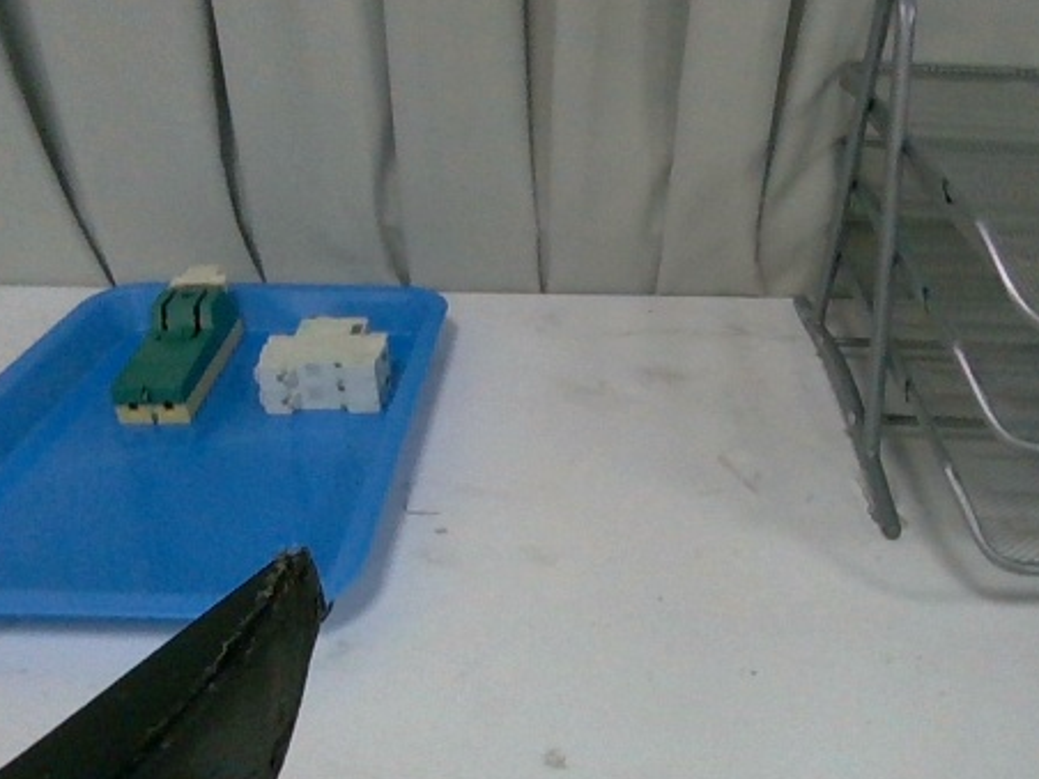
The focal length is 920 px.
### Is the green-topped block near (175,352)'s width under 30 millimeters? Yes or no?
No

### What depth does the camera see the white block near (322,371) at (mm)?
571 millimeters

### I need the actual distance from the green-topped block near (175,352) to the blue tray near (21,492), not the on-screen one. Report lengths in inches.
5 inches

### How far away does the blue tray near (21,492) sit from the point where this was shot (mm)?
515 millimeters

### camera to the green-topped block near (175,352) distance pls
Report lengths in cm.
59 centimeters

